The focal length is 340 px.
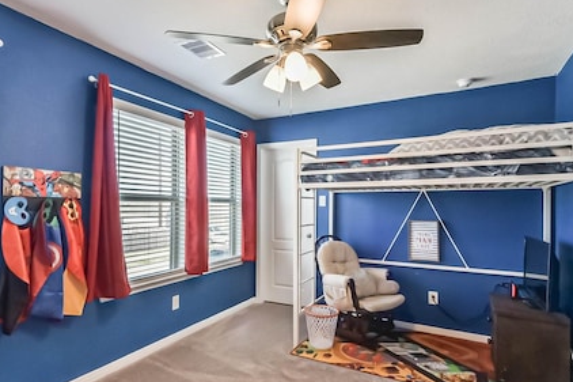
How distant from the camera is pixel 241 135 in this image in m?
4.22

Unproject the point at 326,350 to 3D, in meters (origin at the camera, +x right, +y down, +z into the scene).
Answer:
(0.34, 1.41, 2.95)

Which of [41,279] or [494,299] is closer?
[41,279]

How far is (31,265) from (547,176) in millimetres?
3301

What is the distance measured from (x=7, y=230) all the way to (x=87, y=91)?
112cm

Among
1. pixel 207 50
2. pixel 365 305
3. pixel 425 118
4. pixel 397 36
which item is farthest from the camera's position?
pixel 425 118

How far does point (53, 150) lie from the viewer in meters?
2.23

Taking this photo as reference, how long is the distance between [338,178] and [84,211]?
201 centimetres

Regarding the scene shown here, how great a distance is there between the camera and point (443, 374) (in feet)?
8.45

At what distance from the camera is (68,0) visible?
2.02m

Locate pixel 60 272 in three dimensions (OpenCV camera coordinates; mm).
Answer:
(-1450, 525, 2086)

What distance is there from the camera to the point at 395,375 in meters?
2.53

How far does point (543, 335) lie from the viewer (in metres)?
2.38

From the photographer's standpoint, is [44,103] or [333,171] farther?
[333,171]

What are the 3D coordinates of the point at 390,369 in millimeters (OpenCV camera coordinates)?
(806, 1399, 2640)

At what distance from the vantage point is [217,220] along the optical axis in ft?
13.0

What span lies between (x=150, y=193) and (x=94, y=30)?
132 cm

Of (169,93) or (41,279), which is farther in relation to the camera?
(169,93)

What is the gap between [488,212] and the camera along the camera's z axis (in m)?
3.41

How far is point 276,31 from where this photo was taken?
1876 mm

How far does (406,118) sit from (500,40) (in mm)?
1299

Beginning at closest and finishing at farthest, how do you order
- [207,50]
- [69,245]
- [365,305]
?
[69,245] < [207,50] < [365,305]

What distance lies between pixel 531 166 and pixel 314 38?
1694 millimetres
